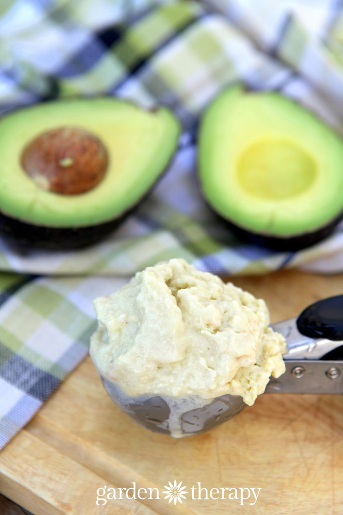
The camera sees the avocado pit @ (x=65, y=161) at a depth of 363mm.
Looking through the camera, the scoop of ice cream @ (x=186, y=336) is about 279mm away.
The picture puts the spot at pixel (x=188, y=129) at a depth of 437mm.
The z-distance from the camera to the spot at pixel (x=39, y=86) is 427mm.
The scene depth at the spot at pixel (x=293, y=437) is 311mm.
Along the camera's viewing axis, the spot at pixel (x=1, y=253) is 365mm out.
